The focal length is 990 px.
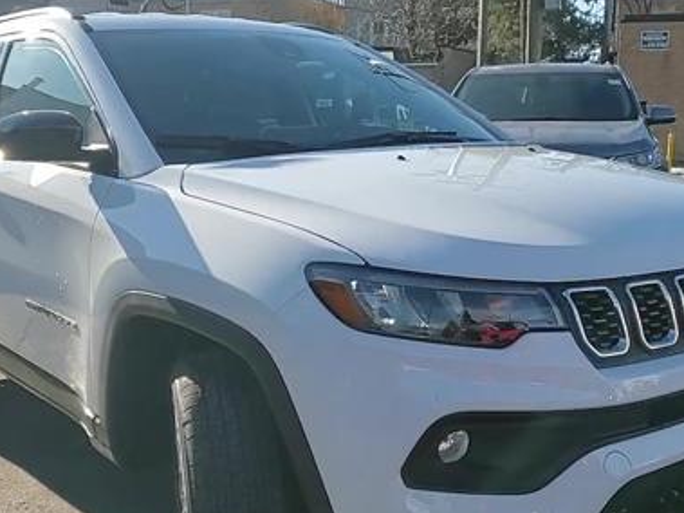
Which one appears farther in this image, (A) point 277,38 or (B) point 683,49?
(B) point 683,49

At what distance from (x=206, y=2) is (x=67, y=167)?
46893 millimetres

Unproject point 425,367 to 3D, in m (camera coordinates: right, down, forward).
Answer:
(0.18, 0.24, 2.16)

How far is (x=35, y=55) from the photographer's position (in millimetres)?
3710

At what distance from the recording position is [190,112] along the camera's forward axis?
3242 millimetres

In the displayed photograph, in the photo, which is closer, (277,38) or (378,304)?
(378,304)

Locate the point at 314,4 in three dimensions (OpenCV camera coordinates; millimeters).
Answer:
(-1386, -12720, 50166)

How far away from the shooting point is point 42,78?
363cm

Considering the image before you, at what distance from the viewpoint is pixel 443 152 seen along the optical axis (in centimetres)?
329

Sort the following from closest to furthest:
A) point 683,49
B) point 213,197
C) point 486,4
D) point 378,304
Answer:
point 378,304 < point 213,197 < point 486,4 < point 683,49

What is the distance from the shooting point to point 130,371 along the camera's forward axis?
9.57 feet

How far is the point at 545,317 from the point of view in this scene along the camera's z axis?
7.22ft

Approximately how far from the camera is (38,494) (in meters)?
3.81

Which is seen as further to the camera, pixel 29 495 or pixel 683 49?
pixel 683 49

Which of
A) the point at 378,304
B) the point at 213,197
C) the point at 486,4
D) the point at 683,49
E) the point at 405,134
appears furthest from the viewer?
the point at 683,49

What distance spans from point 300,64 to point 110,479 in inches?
71.3

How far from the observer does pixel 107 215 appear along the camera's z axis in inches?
117

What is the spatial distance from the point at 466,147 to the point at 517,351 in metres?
1.45

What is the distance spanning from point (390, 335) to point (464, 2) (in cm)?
3302

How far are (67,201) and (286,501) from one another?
1.30 meters

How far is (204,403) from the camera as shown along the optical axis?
8.30 feet

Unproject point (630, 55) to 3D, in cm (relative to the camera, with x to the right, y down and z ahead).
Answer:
(824, -575, 2876)

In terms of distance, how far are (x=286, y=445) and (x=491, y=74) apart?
7861 mm
